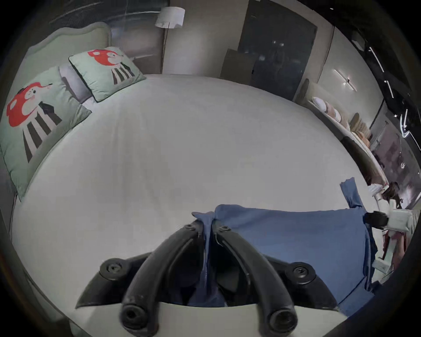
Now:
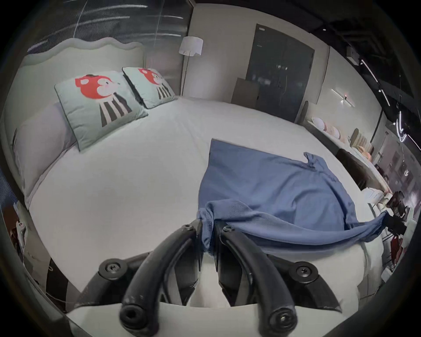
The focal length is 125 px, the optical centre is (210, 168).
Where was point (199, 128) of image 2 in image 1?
[148, 133]
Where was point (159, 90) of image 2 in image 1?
[115, 72]
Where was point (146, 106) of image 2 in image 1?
[95, 98]
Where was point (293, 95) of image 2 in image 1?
[291, 72]
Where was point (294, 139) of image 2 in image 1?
[309, 134]
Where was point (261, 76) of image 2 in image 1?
[254, 51]
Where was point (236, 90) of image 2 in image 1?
[226, 62]
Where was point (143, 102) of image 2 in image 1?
[91, 95]
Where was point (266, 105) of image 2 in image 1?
[261, 80]
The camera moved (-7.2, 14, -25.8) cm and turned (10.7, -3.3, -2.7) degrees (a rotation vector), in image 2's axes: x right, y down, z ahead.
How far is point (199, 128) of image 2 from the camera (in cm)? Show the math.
In image 1: (148, 133)
Lens distortion: too large to triangulate
Depth by eye ≈ 53.1 cm
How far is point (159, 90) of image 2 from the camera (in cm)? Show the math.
In image 1: (115, 72)
Lens distortion: too large to triangulate
Depth by eye ≈ 77.3 cm
